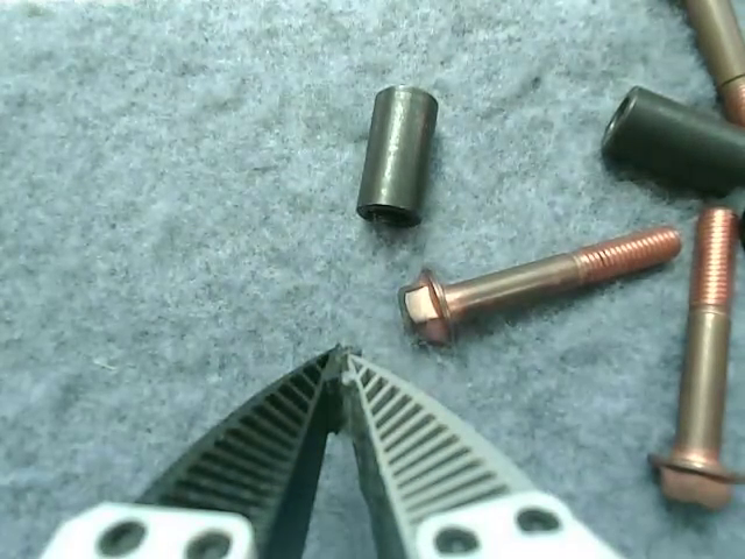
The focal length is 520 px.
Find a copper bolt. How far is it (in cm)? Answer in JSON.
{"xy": [537, 284], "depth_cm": 13.3}
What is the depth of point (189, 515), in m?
0.073
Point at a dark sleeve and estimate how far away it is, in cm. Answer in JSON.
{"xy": [398, 153], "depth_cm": 13.6}
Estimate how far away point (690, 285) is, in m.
0.137
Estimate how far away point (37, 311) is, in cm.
14.9
